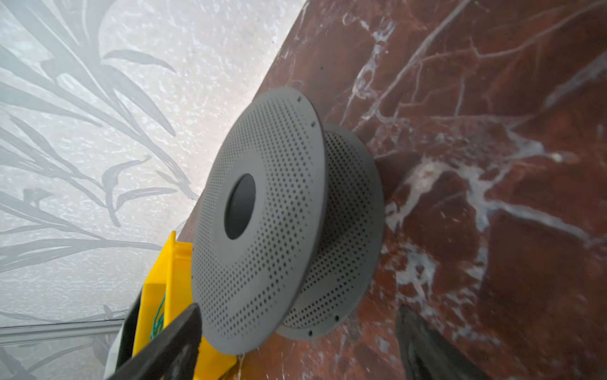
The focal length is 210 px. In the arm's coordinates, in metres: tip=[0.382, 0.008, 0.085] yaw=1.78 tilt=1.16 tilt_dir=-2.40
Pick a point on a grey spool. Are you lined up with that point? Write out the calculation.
Grey spool: at (342, 268)
Going straight down, the gripper lands at: (381, 308)
Offset right in the picture ≈ -0.025 m
Offset up in the picture ≈ 0.026 m
Picture right, in the arm's axes = (cos(yaw), sin(yaw)) = (cos(1.78), sin(1.78)) = (-0.208, 0.978)
Picture up, in the arm's axes = (-sin(yaw), cos(yaw)) = (-0.978, -0.208)
Move = offset right * picture right + offset up * picture up = -0.025 * (-0.208, 0.978) + 0.026 * (-0.978, -0.208) = (-0.020, -0.030) m
Target = tip + move = (0.382, 0.008) + (-0.020, -0.030) = (0.362, -0.022) m
Length of the move = sqrt((-0.020)^2 + (-0.030)^2) = 0.036 m
Lined up (within 0.02 m)? 0.036 >= 0.02, so no
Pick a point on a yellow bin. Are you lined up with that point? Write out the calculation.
Yellow bin: at (167, 285)
Going straight down, the gripper lands at: (381, 308)
Offset right in the picture ≈ -0.208 m
Offset up in the picture ≈ 0.019 m
Picture right, in the arm's axes = (cos(yaw), sin(yaw)) = (cos(1.78), sin(1.78)) = (-0.208, 0.978)
Picture up, in the arm's axes = (-sin(yaw), cos(yaw)) = (-0.978, -0.208)
Move = offset right * picture right + offset up * picture up = -0.208 * (-0.208, 0.978) + 0.019 * (-0.978, -0.208) = (0.025, -0.207) m
Target = tip + move = (0.382, 0.008) + (0.025, -0.207) = (0.407, -0.199) m
Length of the move = sqrt(0.025^2 + (-0.207)^2) = 0.209 m
Lined up (within 0.02 m)? 0.209 >= 0.02, so no
